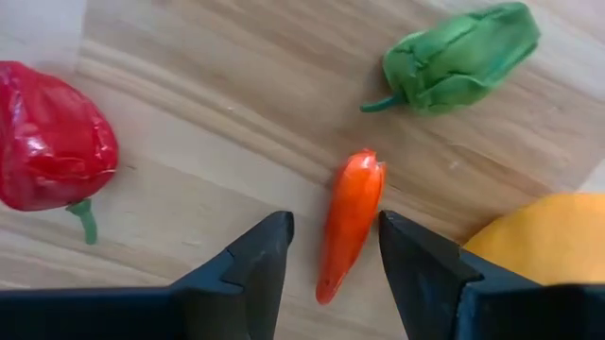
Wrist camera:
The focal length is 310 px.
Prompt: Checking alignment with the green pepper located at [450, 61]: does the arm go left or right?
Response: Right

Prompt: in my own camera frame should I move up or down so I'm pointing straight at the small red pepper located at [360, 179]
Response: Up

